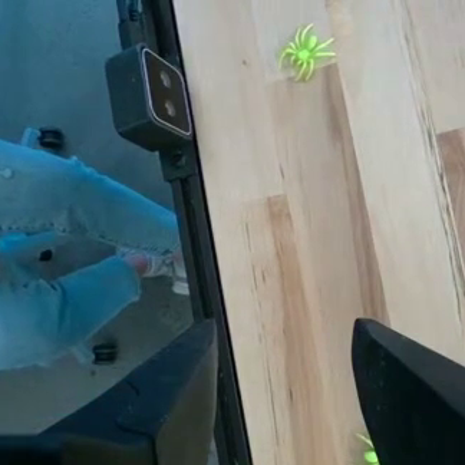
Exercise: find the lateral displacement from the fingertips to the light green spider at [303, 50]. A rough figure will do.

That's 2 cm to the right.

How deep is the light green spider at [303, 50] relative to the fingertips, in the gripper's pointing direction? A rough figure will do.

21 cm forward.

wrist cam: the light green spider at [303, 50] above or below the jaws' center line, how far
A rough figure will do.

Nudge it 7 cm up.

